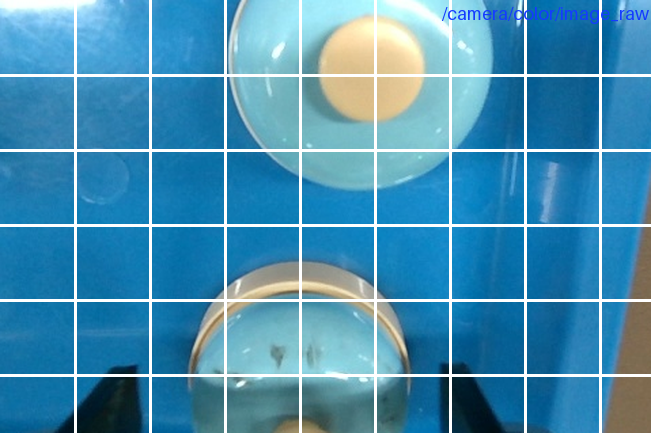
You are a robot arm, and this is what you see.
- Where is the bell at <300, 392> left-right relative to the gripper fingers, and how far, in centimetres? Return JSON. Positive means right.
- {"right_cm": 0.5}
